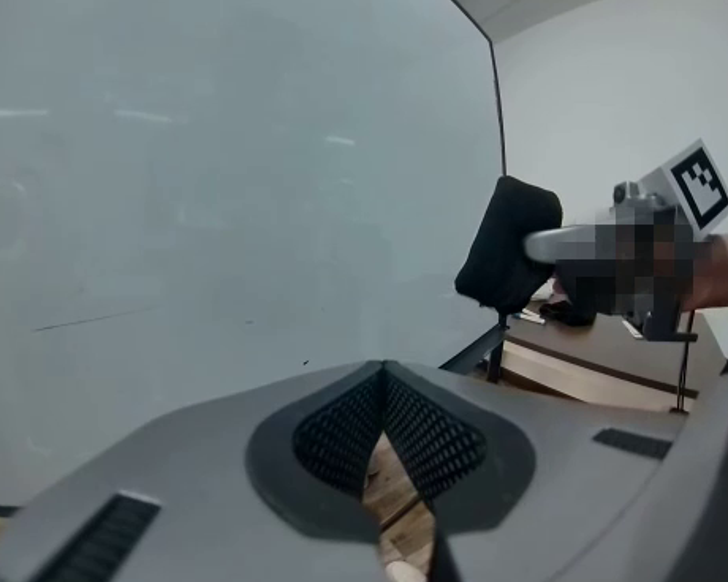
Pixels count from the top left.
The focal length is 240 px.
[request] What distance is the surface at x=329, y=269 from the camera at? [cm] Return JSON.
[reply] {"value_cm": 28.6}
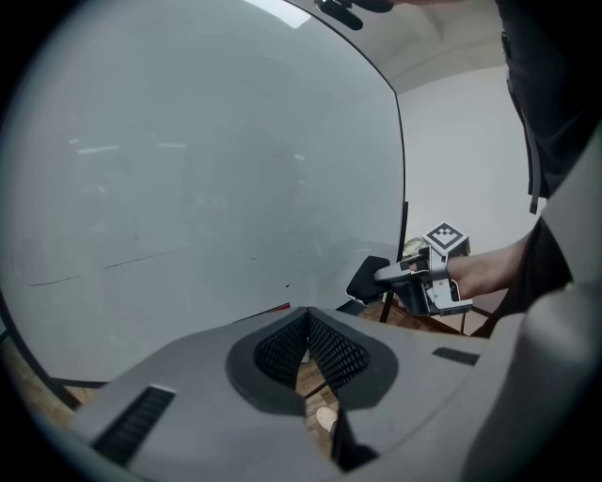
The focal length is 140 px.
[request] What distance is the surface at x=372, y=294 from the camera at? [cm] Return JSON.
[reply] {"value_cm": 25.1}
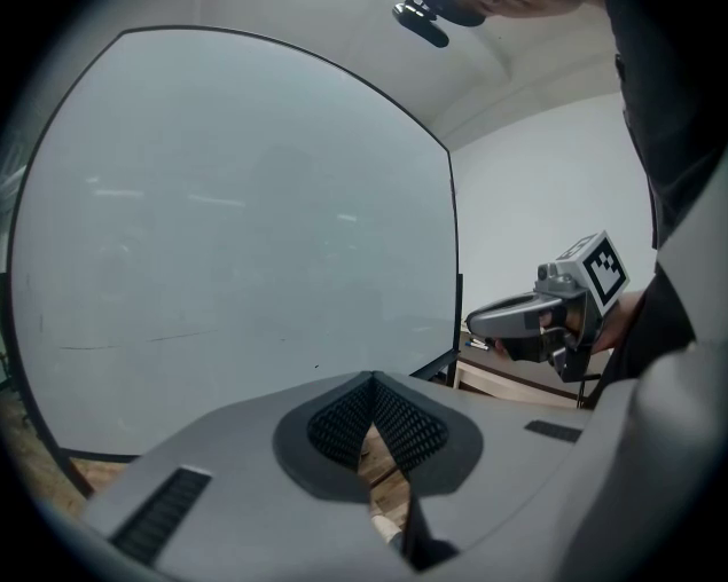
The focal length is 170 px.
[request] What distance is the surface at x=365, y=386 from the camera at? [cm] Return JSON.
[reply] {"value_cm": 9.4}
